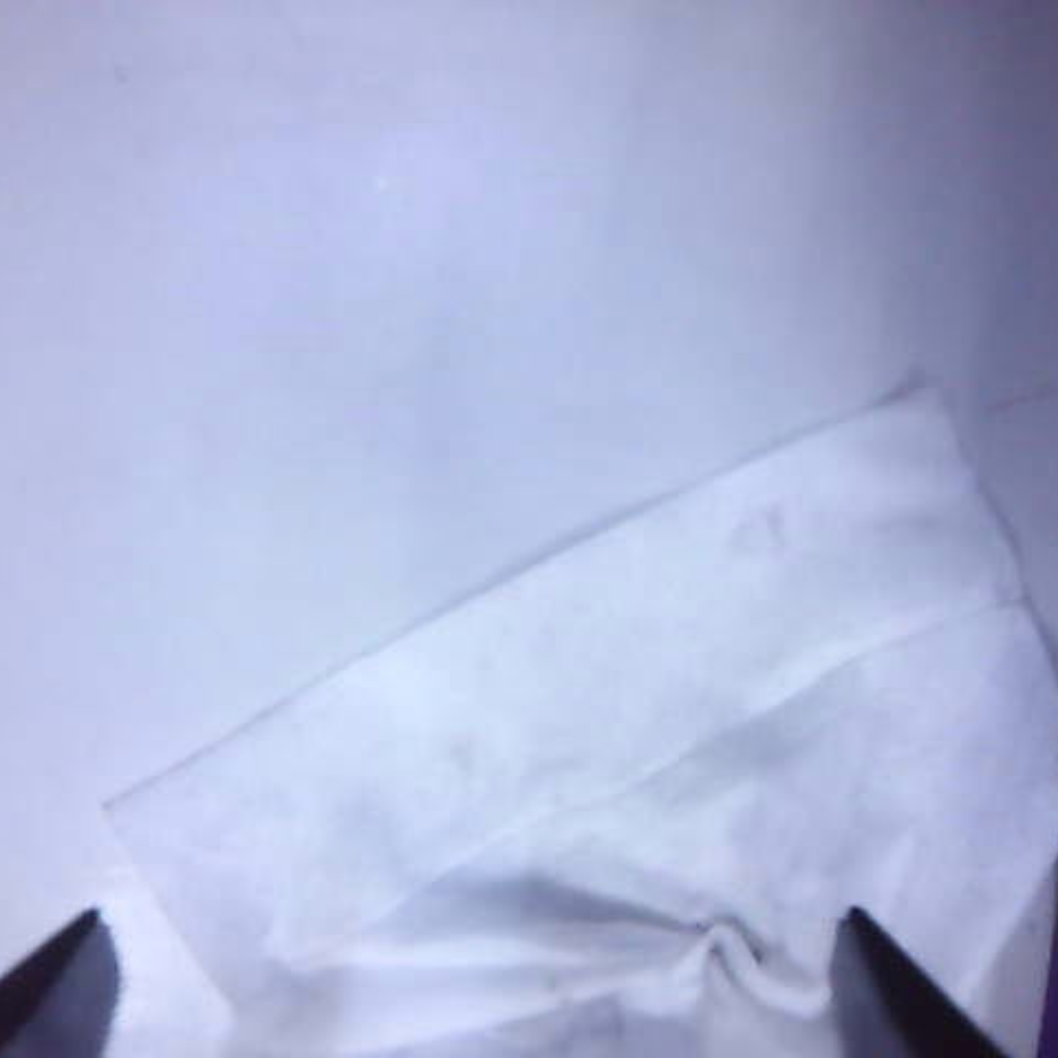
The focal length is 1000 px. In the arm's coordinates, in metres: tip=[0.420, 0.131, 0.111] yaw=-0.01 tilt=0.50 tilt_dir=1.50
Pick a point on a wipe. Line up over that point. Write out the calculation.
Wipe: at (607, 794)
Going straight down, the gripper lands at: (508, 716)
Error right in the image ≈ 0.017 m
Error up in the image ≈ -0.013 m
Image right, in the arm's axes = (cos(yaw), sin(yaw)) = (cos(-0.01), sin(-0.01)) = (1.000, -0.010)
Image up, in the arm's axes = (-sin(yaw), cos(yaw)) = (0.010, 1.000)
Move = error right × image right + error up × image up = 0.017 × (1.000, -0.010) + (-0.013) × (0.010, 1.000) = (0.017, -0.013) m
New position = tip + move = (0.420, 0.131) + (0.017, -0.013) = (0.437, 0.118) m
Length of the move = √(0.017² + (-0.013)²) = 0.021 m
Lined up before moving (within 0.02 m)? 0.021 ≥ 0.02, so no
